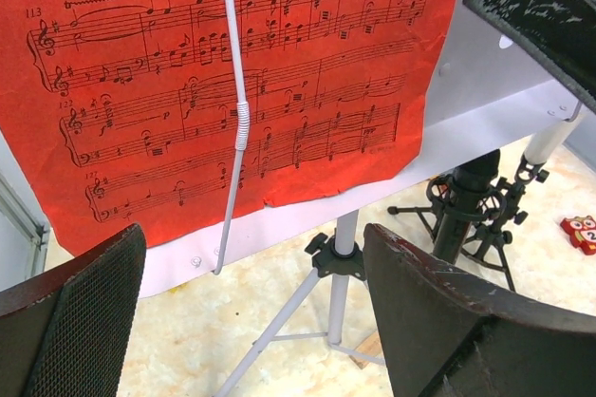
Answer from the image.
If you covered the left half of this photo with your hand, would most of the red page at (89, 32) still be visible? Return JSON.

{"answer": "no"}

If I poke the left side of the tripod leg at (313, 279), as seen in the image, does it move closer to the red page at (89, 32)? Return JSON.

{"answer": "no"}

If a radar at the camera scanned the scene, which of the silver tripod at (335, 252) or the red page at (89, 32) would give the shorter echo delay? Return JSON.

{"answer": "the red page"}

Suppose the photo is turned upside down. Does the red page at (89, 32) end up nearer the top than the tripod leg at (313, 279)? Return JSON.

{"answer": "no"}

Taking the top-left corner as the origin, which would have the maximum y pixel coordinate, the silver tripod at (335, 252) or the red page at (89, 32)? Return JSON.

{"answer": "the silver tripod"}

